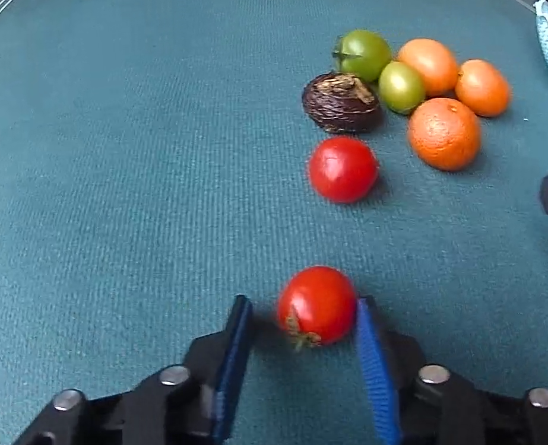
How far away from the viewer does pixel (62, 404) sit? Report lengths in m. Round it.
0.07 metres or so.

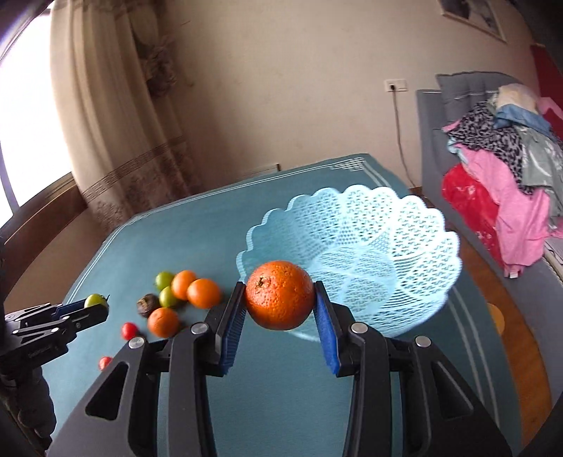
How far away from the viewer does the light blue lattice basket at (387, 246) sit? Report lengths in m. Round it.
0.24 metres or so.

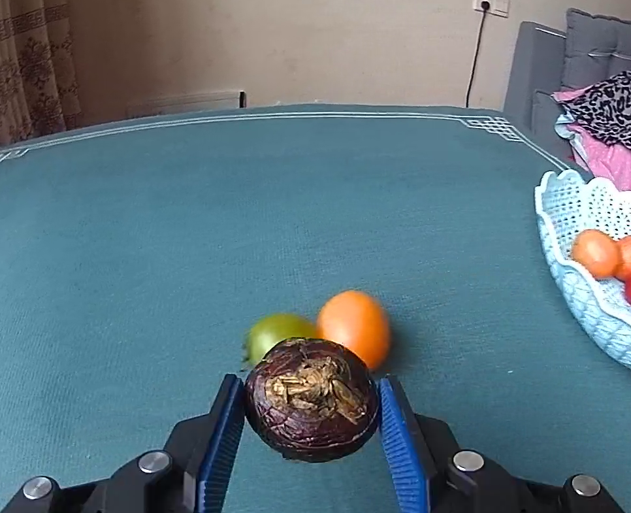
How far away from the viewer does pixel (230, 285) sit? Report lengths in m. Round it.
0.24 metres or so.

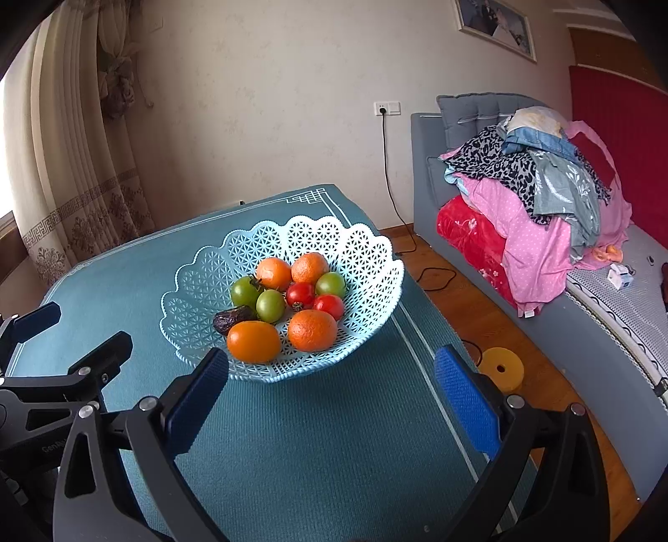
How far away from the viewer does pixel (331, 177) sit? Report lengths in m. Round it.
1.50 metres or so.

